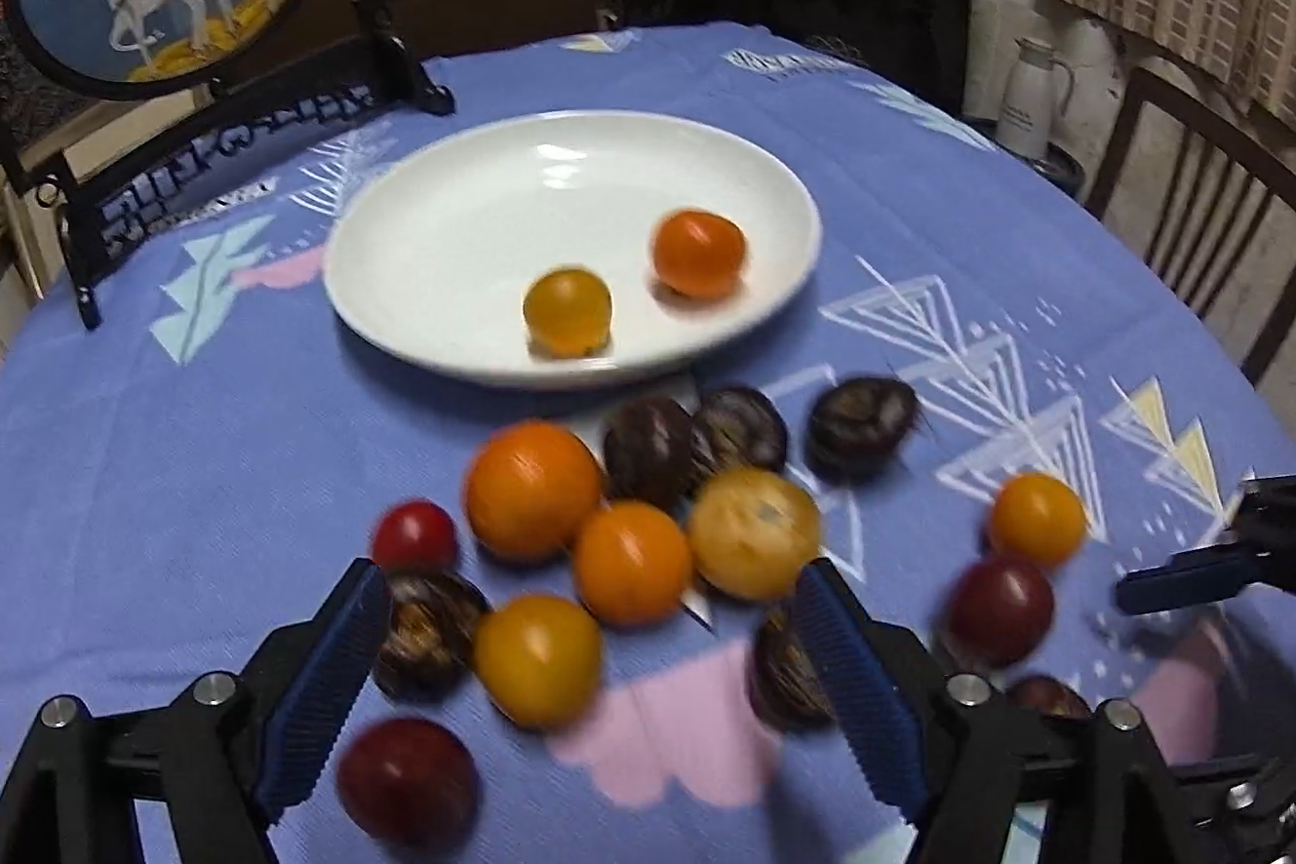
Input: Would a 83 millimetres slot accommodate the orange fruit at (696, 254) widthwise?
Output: yes
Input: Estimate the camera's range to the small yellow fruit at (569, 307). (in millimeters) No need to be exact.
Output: 235 millimetres
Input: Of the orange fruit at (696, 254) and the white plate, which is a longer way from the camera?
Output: the white plate
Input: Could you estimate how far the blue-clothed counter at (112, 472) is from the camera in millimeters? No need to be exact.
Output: 242 millimetres
